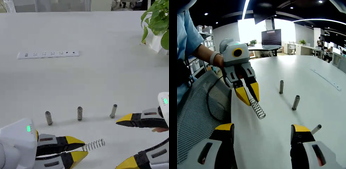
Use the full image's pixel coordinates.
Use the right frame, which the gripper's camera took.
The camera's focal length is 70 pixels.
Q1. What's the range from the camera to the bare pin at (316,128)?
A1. About 118 mm.

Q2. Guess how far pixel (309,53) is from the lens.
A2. I'd estimate 3142 mm.

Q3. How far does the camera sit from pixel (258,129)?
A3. Approximately 184 mm.

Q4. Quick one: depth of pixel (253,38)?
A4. Approximately 3677 mm.

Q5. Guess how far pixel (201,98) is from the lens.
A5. Pixel (201,98) sits about 189 mm away.

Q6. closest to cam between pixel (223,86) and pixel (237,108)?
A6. That would be pixel (237,108).

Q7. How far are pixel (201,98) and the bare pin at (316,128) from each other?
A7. The distance is about 348 mm.

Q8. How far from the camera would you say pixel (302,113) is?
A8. Close to 210 mm.

